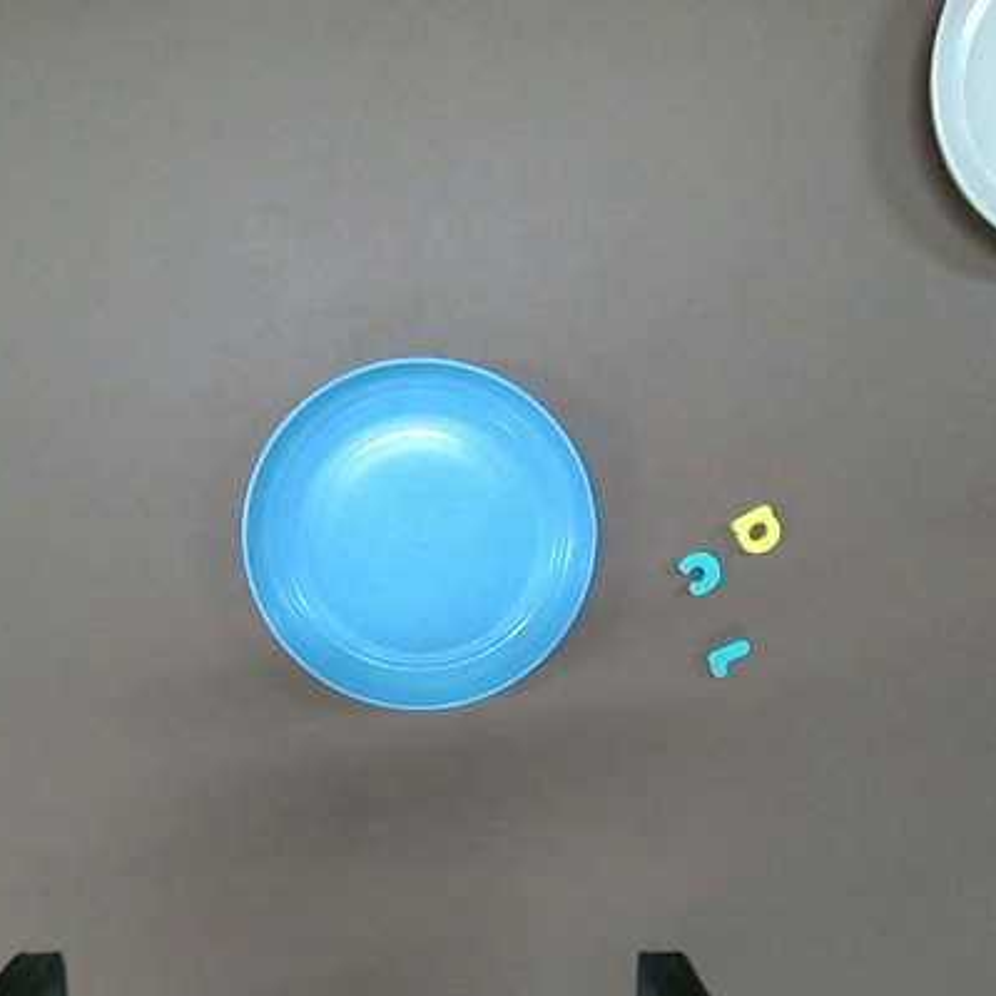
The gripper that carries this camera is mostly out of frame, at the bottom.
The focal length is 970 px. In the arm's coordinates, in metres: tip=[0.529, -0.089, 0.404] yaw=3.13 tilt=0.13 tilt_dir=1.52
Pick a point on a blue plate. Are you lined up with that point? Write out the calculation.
Blue plate: at (422, 511)
Spot straight below the gripper: (402, 562)
Gap right in the image ≈ 0.013 m
Gap up in the image ≈ 0.029 m
Image right, in the arm's axes = (cos(yaw), sin(yaw)) = (cos(3.13), sin(3.13)) = (-1.000, 0.012)
Image up, in the arm's axes = (-sin(yaw), cos(yaw)) = (-0.012, -1.000)
Move = gap right × image right + gap up × image up = 0.013 × (-1.000, 0.012) + 0.029 × (-0.012, -1.000) = (-0.013, -0.029) m
New position = tip + move = (0.529, -0.089) + (-0.013, -0.029) = (0.516, -0.118) m
Length of the move = √((-0.013)² + (-0.029)²) = 0.032 m
Lined up (within 0.02 m)? 0.032 ≥ 0.02, so no
